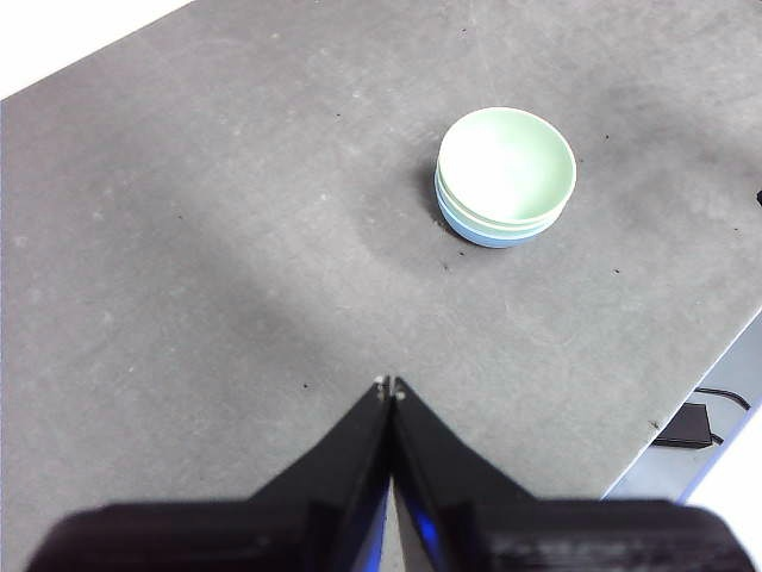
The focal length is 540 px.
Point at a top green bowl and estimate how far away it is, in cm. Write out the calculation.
Position in the image: (506, 163)
Endpoints: (439, 152), (574, 179)
Span in the image = √((574 - 439)² + (179 - 152)²) = 138 px
True span ≈ 14.0 cm
Depth = focal length · true span / span in the image = 540 · 14.0 / 138 = 54.8 cm
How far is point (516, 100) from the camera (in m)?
0.698
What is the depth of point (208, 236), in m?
0.591
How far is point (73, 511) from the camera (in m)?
0.464
